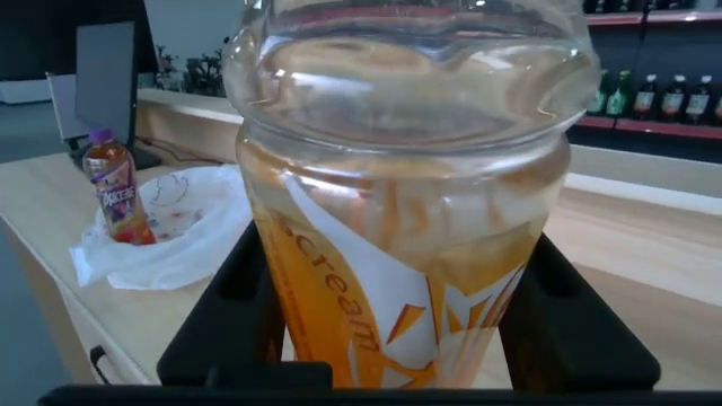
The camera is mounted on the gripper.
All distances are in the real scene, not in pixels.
The distance of the spot at pixel (222, 212) from the spot at pixel (613, 378) is about 23.9 in.
The spot at pixel (200, 335) appears at a camera distance of 2.8 in.
From the lens, the spot at pixel (604, 132) is about 67.5 in away.
